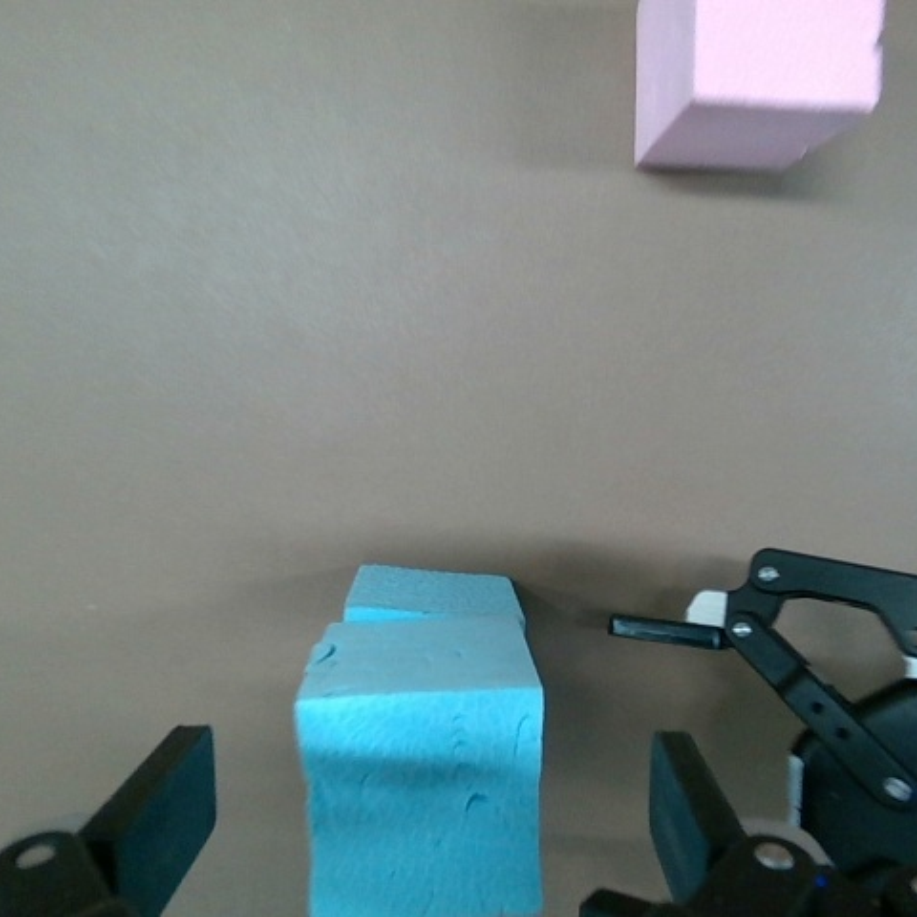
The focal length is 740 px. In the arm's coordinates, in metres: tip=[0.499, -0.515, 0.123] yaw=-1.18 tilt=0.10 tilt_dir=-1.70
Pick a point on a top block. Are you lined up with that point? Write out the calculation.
Top block: pixel (423, 774)
Going straight down, the gripper lands at: (435, 742)
Gap right in the image: about -0.002 m
Gap up in the image: about -0.008 m
Image right, in the arm's axes = (cos(yaw), sin(yaw)) = (cos(-1.18), sin(-1.18)) = (0.381, -0.925)
Image up, in the arm's axes = (-sin(yaw), cos(yaw)) = (0.925, 0.381)
Move = gap right * image right + gap up * image up = -0.002 * (0.381, -0.925) + (-0.008) * (0.925, 0.381) = (-0.008, -0.001) m
New position = tip + move = (0.499, -0.515) + (-0.008, -0.001) = (0.491, -0.516) m
Length of the move = sqrt((-0.008)^2 + (-0.001)^2) = 0.008 m
Lined up (within 0.02 m)? 0.008 < 0.02, so yes
